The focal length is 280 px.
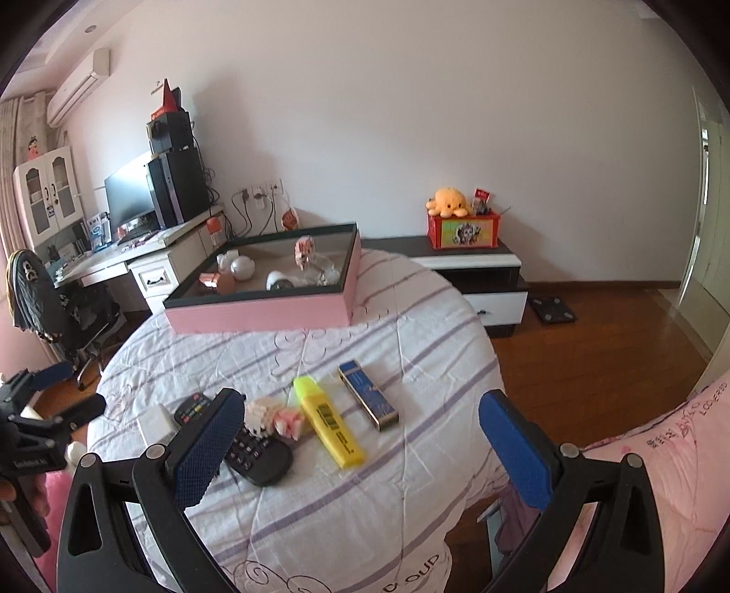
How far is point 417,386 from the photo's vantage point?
0.253 metres

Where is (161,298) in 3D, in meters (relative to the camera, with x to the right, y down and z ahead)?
(-0.941, -0.069, 1.097)

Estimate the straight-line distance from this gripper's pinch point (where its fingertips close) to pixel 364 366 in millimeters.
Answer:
155

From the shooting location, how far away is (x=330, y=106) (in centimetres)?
108.9

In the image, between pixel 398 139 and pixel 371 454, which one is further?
pixel 398 139

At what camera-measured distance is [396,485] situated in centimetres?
17.5

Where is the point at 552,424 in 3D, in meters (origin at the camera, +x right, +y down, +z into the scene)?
(0.757, 0.438, 0.848)

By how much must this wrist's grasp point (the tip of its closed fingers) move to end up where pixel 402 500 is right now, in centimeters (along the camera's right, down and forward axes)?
(2.9, 9.5, 3.5)

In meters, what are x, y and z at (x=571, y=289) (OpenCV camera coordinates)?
(1.458, -0.160, 1.530)

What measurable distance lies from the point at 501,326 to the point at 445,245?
48.8 cm

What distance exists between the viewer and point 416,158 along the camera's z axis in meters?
1.220

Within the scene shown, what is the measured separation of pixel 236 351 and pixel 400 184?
1246 millimetres

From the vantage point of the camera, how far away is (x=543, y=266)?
1.474 m

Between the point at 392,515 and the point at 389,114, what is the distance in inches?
56.98

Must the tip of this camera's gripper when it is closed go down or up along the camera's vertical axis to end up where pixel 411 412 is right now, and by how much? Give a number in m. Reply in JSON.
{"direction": "down", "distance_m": 0.049}

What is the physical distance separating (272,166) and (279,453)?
1.432m

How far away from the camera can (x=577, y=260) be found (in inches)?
55.82

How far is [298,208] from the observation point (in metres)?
1.398

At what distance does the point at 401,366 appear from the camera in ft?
0.910

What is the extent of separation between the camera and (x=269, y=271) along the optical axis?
50.4 cm

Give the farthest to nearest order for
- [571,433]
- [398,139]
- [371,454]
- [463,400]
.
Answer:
1. [398,139]
2. [571,433]
3. [463,400]
4. [371,454]

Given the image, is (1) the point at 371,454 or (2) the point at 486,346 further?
(2) the point at 486,346

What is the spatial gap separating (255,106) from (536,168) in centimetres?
151.8

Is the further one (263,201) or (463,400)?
(263,201)

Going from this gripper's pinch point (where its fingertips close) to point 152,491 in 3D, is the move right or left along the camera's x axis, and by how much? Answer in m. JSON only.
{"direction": "left", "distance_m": 0.052}

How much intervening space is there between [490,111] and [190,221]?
5.150ft

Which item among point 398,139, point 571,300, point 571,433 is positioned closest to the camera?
point 571,433
